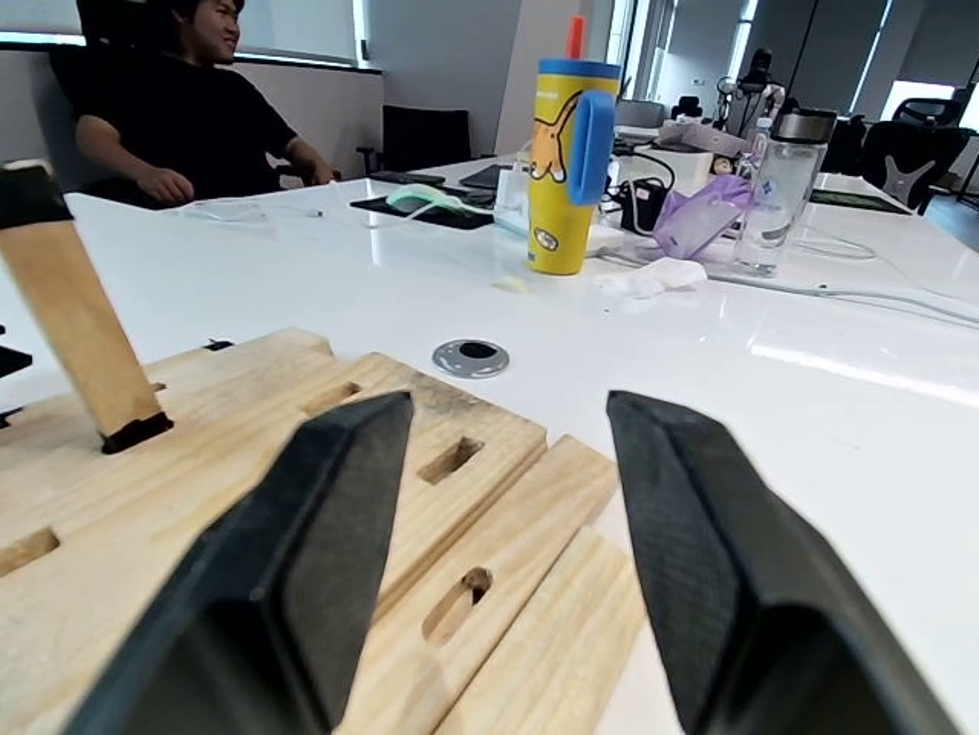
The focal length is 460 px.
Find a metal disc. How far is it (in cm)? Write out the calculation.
Pixel: (464, 359)
Edge pixels: (433, 359), (508, 359)
Size in pixels = 508 - 433 = 75 px
Real size ≈ 5.6 cm
Depth = focal length · real size / size in pixels = 460 · 5.6 / 75 = 34.3 cm
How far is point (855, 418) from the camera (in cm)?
31.2
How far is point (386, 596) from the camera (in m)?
0.16
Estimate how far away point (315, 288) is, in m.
0.45
